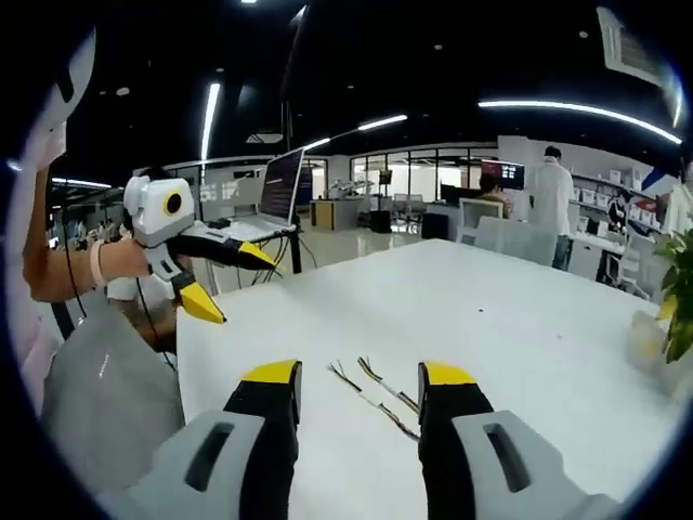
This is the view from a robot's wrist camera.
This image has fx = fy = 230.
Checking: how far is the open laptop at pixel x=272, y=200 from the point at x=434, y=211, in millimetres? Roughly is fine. 4364 millimeters
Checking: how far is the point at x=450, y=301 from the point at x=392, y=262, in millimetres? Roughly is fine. 324 millimeters
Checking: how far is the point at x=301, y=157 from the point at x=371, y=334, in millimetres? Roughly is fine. 530 millimeters
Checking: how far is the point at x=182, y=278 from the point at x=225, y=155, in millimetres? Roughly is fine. 6311 millimeters
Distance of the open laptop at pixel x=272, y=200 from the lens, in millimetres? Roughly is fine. 760 millimeters
